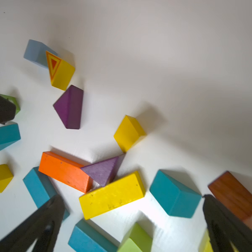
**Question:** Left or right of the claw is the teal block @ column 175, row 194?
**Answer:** right

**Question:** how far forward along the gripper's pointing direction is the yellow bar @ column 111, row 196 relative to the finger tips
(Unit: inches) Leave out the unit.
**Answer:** 2.5

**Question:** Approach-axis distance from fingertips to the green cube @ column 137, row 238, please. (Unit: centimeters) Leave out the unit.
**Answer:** 2.9

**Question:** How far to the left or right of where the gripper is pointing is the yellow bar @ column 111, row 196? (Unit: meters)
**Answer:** 0.025 left

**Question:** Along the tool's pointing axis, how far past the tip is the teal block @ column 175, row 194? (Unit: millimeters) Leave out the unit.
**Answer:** 44

